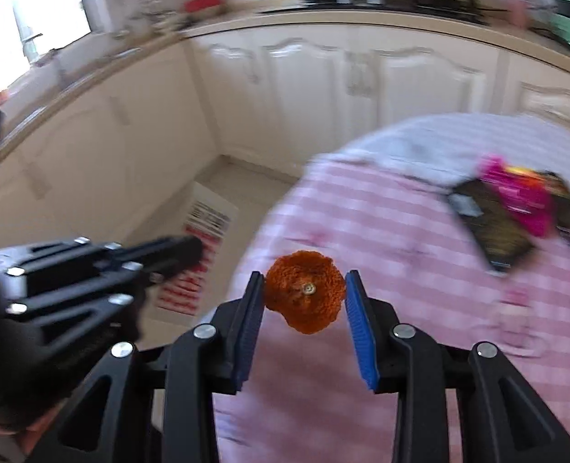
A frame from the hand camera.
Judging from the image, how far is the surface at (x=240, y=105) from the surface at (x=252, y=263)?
about 108.0 cm

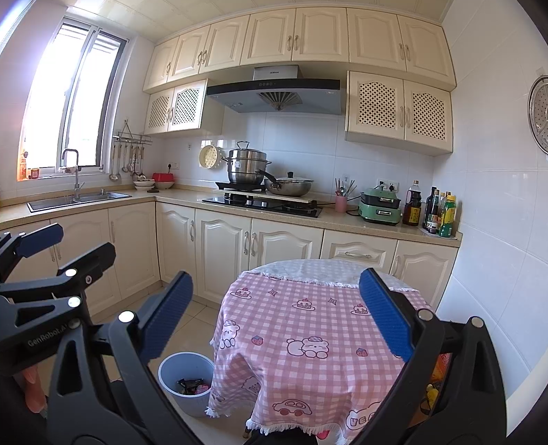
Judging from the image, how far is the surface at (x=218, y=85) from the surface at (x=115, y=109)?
about 105.0 cm

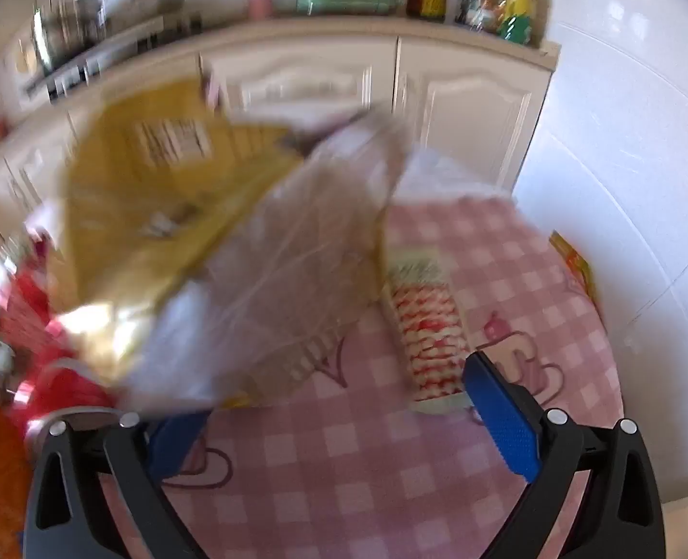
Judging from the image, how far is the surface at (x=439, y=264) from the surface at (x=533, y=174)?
about 75.2 cm

